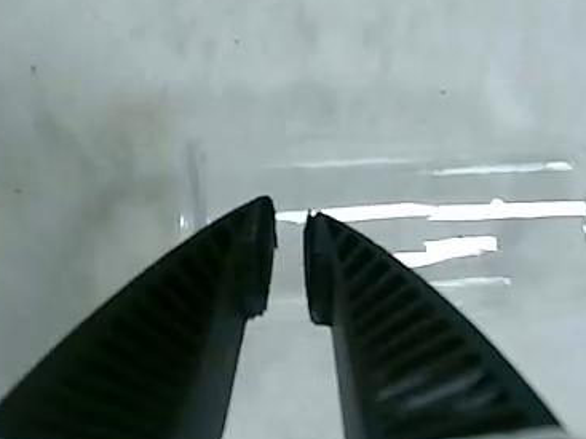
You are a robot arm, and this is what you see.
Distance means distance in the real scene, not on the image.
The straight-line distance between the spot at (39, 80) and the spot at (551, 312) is 14.4cm.
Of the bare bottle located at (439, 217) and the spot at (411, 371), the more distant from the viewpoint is the bare bottle located at (439, 217).
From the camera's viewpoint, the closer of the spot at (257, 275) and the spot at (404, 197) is the spot at (257, 275).
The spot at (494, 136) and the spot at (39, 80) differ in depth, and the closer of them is the spot at (39, 80).
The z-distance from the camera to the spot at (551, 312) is 19.7cm.
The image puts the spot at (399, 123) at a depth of 18.5cm.
